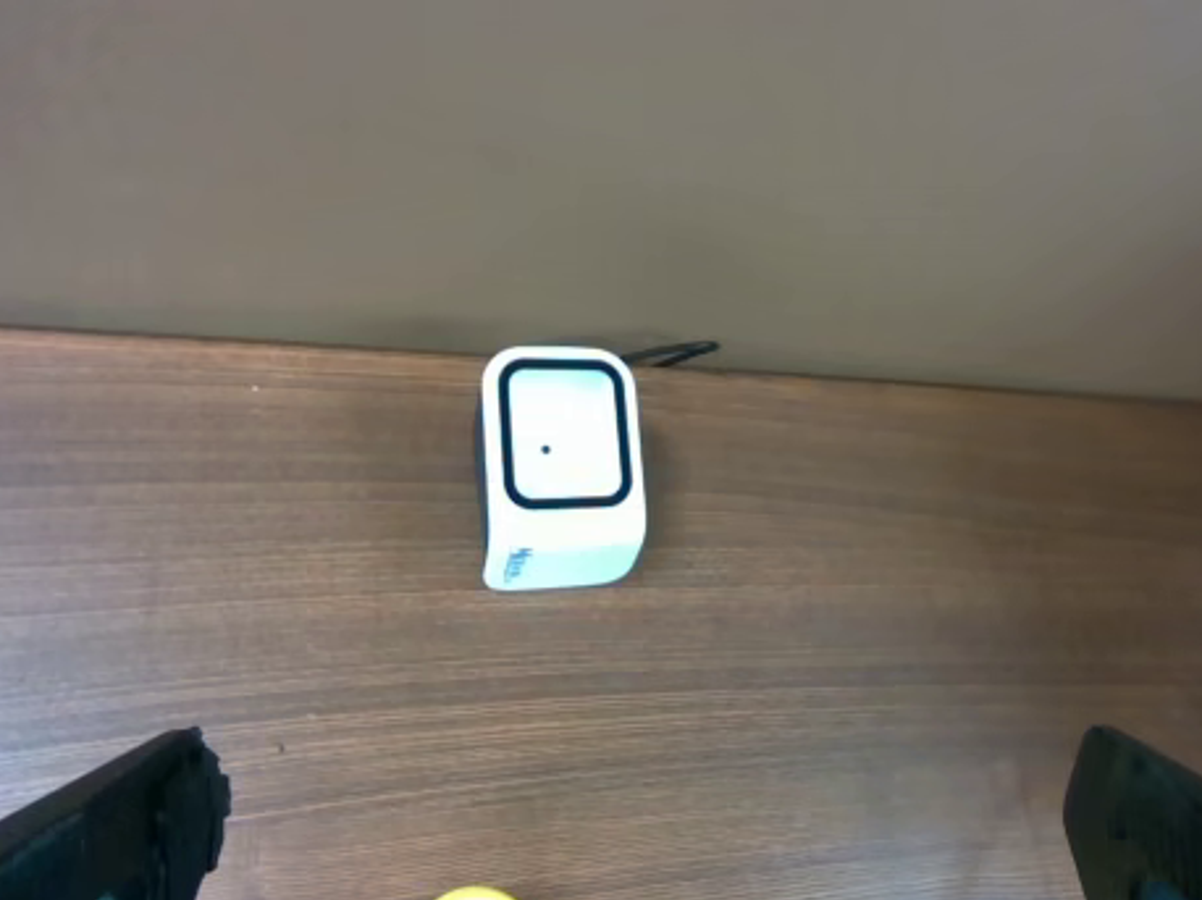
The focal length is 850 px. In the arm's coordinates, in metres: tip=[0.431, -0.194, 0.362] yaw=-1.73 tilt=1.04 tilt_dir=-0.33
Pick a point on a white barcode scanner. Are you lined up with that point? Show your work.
White barcode scanner: pixel (557, 447)
Going straight down, the gripper lands: below the picture
Gap right in the picture ≈ 0.037 m
Gap up in the picture ≈ 0.241 m
Picture right, in the arm's axes = (cos(yaw), sin(yaw)) = (cos(-1.73), sin(-1.73)) = (-0.159, -0.987)
Picture up, in the arm's axes = (-sin(yaw), cos(yaw)) = (0.987, -0.159)
Move = gap right · picture right + gap up · picture up = 0.037 · (-0.159, -0.987) + 0.241 · (0.987, -0.159) = (0.232, -0.075) m
Target = tip + move = (0.431, -0.194) + (0.232, -0.075) = (0.663, -0.269) m
Length of the move = √(0.232² + (-0.075)²) = 0.244 m
Lined up (within 0.02 m)? 0.244 ≥ 0.02, so no
